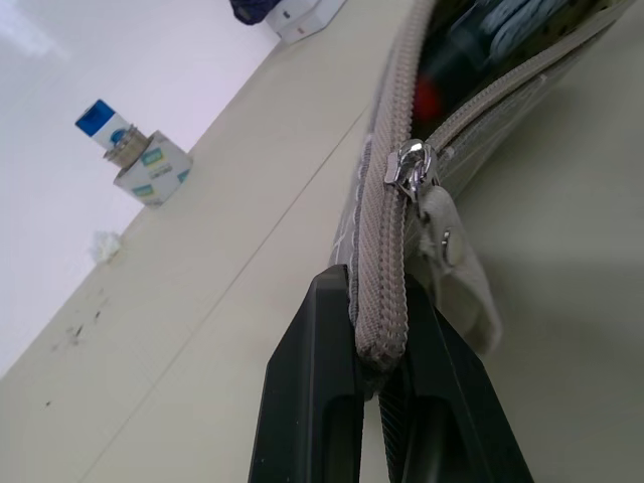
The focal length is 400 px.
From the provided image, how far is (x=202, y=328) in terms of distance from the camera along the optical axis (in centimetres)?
28.7

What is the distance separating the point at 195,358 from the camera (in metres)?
0.27

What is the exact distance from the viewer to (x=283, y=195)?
12.85 inches

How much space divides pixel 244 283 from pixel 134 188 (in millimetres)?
318

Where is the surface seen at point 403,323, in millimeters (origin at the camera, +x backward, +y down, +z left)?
(-64, 13, -13)

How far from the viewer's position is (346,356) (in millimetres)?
61

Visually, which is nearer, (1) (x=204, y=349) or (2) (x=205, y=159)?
(1) (x=204, y=349)

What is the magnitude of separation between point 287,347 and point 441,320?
0.087 feet

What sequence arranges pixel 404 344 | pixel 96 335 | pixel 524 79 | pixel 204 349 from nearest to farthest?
1. pixel 404 344
2. pixel 524 79
3. pixel 204 349
4. pixel 96 335

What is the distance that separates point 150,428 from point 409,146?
0.860ft

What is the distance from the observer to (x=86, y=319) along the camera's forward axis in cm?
47.3

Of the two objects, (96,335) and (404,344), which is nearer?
(404,344)

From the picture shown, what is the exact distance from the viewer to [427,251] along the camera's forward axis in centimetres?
8.2

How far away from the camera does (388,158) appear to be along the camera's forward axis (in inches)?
2.97

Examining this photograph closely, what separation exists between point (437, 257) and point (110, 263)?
21.73 inches

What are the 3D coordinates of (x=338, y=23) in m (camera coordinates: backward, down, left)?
(-0.497, -0.278, -0.020)

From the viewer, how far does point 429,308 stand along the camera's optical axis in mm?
69

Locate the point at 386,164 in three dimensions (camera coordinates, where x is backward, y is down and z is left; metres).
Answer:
(-0.075, -0.015, -0.012)

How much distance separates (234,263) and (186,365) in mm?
83

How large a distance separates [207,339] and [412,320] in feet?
0.77

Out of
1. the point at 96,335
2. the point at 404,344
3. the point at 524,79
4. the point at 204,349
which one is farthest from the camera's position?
the point at 96,335

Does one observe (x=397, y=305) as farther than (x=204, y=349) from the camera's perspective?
No

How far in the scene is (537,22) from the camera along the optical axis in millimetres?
105
